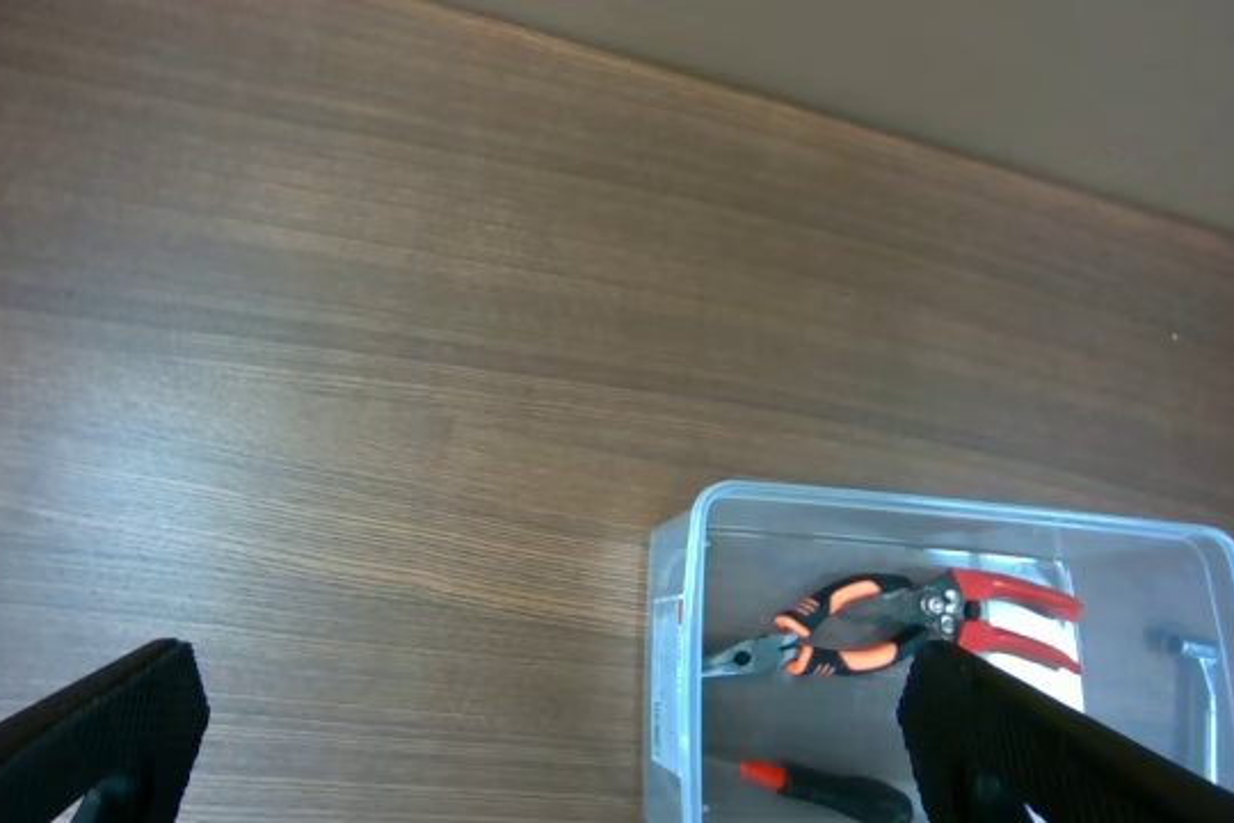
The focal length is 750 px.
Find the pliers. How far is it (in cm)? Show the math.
Location: (935, 606)
Edge pixels: (891, 575), (892, 664)
Size in the image = √((892 − 891)² + (664 − 575)²) = 89 px
Physical size ≈ 5.1 cm
Depth = focal length × physical size ÷ size in the image = 750 × 5.1 ÷ 89 = 43.0 cm
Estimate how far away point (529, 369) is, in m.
0.444
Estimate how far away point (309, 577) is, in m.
0.390
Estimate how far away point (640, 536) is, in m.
0.432
